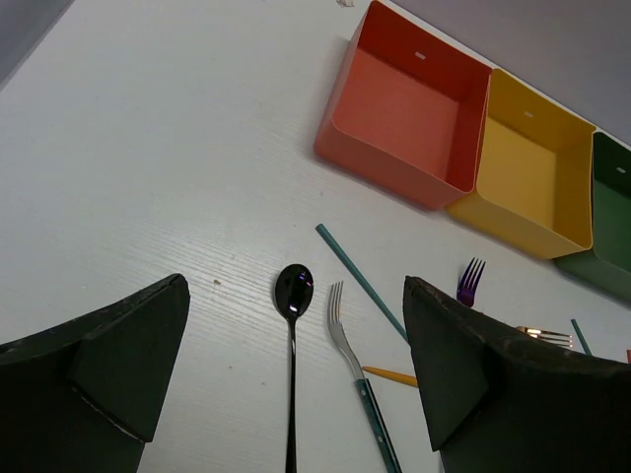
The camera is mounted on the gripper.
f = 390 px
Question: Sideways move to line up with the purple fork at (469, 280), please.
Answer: 0.200 m to the right

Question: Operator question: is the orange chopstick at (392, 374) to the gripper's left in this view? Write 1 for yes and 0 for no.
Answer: 0

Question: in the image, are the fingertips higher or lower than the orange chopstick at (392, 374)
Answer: higher

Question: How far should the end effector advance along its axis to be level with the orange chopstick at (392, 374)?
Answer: about 0.064 m

